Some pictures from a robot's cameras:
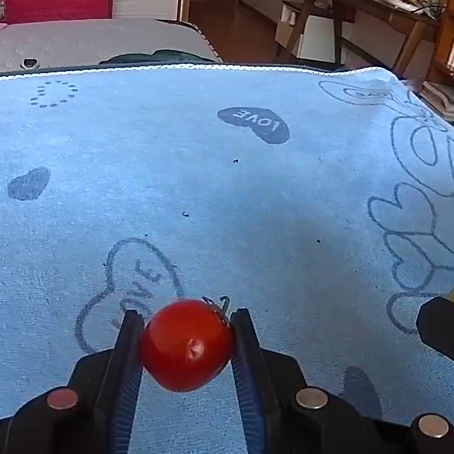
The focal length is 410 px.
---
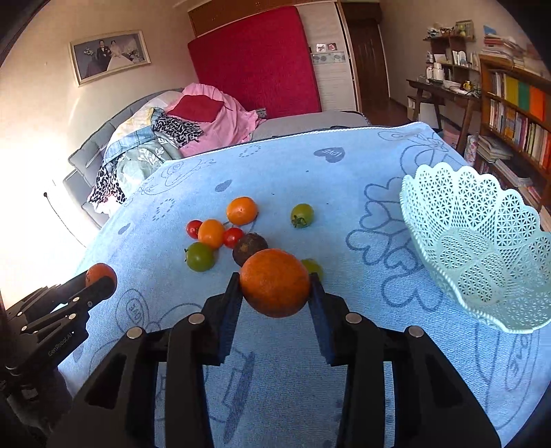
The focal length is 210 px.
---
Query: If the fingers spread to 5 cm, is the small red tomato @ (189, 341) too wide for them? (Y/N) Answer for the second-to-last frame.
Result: N
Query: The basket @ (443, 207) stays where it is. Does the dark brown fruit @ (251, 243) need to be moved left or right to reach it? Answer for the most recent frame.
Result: right
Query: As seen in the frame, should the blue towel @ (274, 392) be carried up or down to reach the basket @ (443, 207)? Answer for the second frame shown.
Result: up
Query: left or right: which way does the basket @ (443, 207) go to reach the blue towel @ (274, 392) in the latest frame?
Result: left
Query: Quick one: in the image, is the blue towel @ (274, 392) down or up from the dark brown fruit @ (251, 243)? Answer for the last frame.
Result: down
